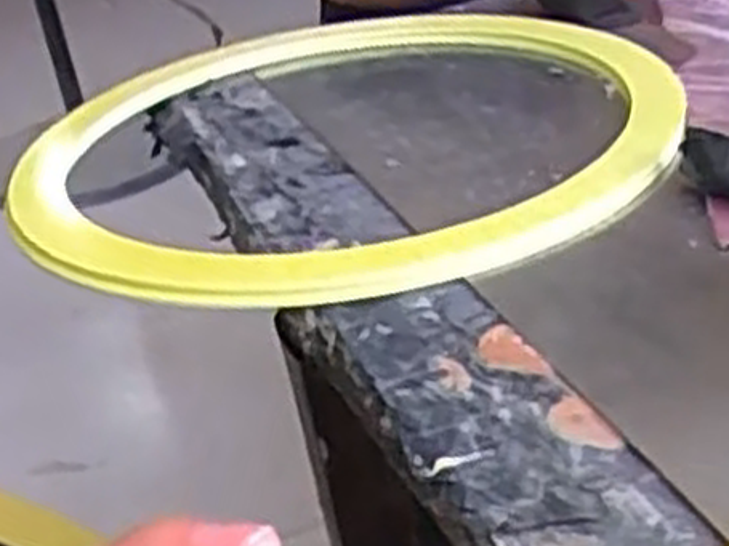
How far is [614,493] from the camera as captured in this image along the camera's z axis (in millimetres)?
254

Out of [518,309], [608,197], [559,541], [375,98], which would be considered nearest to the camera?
[559,541]

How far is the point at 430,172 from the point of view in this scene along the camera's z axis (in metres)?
0.404

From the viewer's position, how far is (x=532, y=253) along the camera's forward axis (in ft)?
1.150

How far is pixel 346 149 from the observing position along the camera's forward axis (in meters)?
0.427

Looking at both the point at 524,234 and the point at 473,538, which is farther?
the point at 524,234

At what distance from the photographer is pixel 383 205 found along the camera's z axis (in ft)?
1.263

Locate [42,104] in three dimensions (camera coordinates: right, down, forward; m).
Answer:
(-0.579, -0.302, 2.358)

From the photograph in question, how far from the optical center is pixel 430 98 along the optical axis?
0.457 metres

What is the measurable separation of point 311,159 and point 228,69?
0.339ft

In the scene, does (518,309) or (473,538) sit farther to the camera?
(518,309)

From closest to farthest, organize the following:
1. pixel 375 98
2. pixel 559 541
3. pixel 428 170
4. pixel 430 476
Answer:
pixel 559 541, pixel 430 476, pixel 428 170, pixel 375 98

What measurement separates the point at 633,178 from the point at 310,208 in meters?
0.099

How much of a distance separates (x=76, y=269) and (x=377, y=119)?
127mm

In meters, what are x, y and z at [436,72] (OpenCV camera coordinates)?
(0.028, -0.077, 0.487)

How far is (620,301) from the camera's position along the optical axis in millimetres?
322

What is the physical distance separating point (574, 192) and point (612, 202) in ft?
0.039

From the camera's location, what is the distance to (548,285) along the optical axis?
13.11 inches

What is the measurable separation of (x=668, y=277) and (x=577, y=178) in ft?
0.188

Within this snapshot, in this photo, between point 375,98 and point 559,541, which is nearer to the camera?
point 559,541

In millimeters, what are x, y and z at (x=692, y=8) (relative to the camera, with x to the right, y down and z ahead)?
(135, -108, 513)

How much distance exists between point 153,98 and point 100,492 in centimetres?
120.0

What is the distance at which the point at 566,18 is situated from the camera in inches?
19.45
